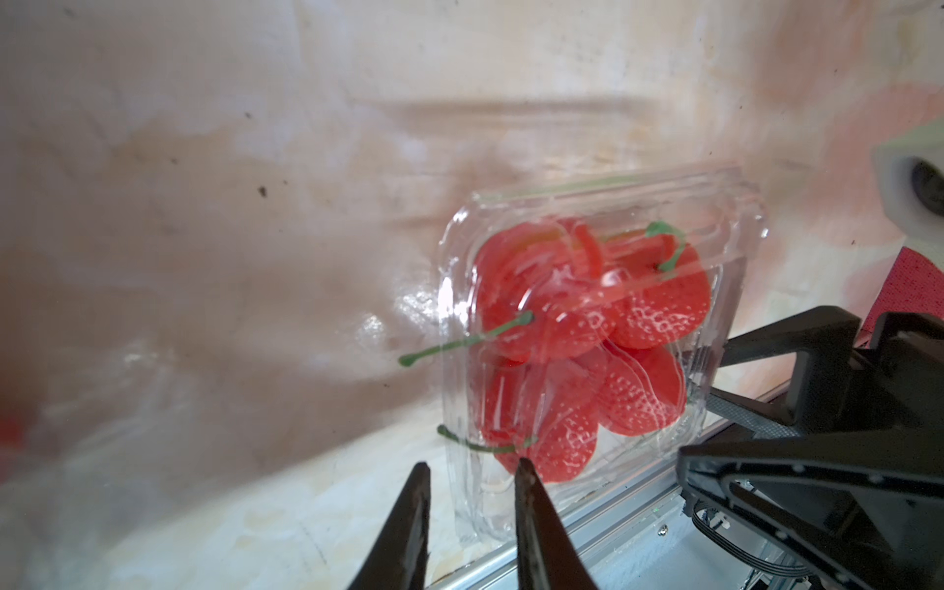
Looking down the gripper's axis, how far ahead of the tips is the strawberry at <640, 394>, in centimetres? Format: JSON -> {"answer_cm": 1.9}
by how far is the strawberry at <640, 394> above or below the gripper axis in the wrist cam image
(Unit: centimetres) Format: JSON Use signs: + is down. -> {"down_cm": -1.1}
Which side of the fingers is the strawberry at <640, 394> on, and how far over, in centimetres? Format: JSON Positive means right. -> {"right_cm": 5.6}
